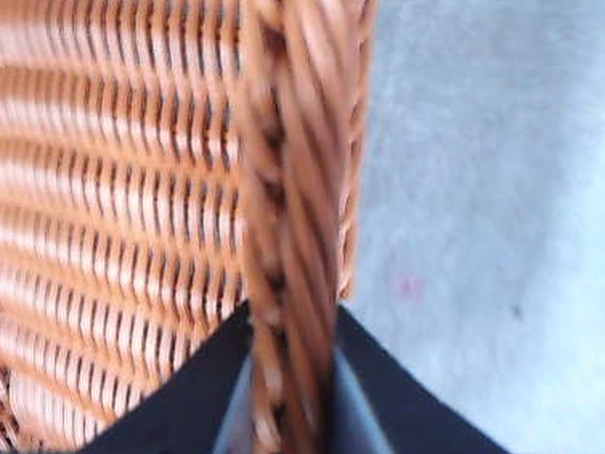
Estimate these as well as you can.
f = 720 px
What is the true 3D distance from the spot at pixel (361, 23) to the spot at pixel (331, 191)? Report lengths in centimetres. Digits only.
4.2
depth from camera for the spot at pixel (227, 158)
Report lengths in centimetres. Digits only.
18.7
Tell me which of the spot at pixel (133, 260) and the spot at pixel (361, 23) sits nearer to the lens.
spot at pixel (361, 23)
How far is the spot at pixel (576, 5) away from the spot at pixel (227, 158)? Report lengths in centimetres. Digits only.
12.4
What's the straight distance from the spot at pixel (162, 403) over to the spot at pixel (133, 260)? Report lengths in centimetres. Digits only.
12.2
